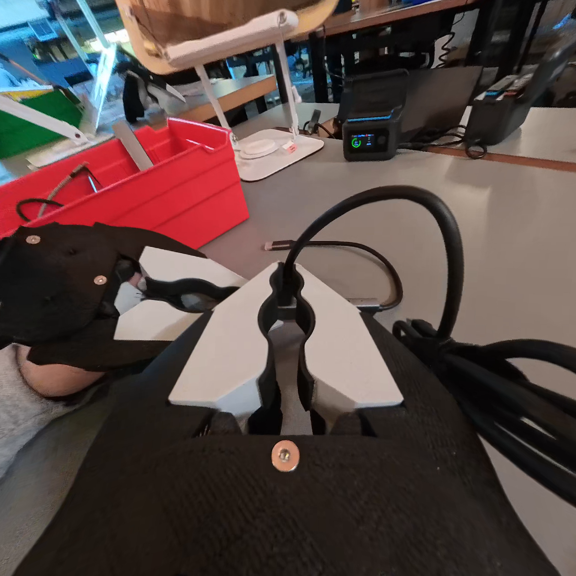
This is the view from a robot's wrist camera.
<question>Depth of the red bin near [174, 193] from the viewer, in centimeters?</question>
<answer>24 centimeters</answer>
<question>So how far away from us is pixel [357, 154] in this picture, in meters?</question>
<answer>0.36 meters</answer>
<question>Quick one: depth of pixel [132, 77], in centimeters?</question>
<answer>61 centimeters</answer>
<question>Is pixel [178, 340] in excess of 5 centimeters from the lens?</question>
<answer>yes</answer>
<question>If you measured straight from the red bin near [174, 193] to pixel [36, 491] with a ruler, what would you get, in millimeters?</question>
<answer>248 millimeters</answer>
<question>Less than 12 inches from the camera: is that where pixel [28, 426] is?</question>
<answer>yes</answer>
